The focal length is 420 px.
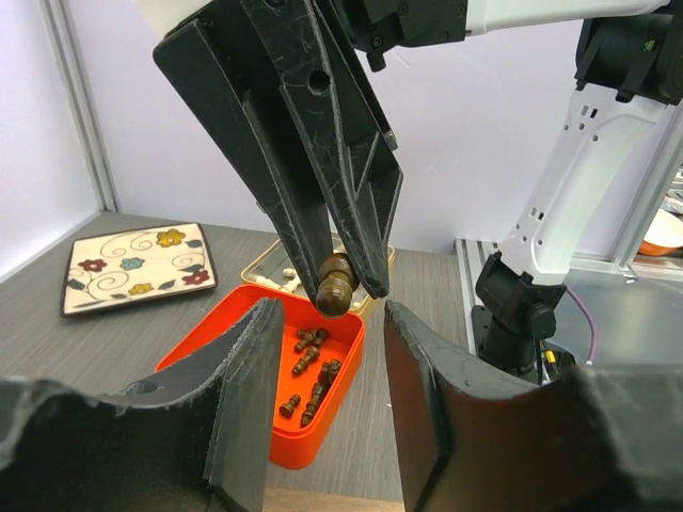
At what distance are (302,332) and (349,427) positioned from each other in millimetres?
149

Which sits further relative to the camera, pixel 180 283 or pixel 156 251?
pixel 156 251

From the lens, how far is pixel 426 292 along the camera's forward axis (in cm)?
66.8

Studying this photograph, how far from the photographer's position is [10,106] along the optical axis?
0.655 metres

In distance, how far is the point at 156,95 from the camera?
0.751 m

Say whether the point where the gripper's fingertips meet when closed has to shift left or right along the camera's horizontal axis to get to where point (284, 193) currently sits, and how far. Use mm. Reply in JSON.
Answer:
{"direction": "left", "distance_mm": 19}

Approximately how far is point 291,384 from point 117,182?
0.627 m

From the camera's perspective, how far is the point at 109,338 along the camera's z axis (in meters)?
0.548

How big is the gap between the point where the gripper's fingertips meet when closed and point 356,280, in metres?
0.014

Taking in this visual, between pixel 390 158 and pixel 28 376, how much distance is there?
0.526 meters

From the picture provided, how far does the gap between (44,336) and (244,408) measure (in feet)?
1.950

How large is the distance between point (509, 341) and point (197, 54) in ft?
1.514

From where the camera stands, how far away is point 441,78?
2.187ft

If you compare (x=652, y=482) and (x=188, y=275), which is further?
(x=188, y=275)

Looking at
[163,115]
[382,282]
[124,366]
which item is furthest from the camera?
[163,115]

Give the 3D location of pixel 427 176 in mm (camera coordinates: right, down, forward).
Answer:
(153, -147, 756)

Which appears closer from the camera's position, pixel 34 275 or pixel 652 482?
pixel 652 482

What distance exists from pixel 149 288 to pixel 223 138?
528 mm

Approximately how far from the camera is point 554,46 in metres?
0.621

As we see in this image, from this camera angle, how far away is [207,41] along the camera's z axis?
0.154 meters

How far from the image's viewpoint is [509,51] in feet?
2.077

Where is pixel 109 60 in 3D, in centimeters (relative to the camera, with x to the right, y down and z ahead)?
(-41.1, -34.9, 73.1)

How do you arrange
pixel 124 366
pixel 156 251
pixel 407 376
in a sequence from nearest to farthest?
pixel 407 376 < pixel 124 366 < pixel 156 251

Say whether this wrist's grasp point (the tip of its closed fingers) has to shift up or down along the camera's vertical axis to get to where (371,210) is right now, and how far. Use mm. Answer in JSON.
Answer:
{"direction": "up", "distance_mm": 38}

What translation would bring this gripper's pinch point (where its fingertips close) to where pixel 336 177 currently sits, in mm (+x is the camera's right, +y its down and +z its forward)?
(1, -47, 0)

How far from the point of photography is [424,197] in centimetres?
77.9

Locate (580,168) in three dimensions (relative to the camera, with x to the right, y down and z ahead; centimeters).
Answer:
(22.3, -8.5, 39.0)
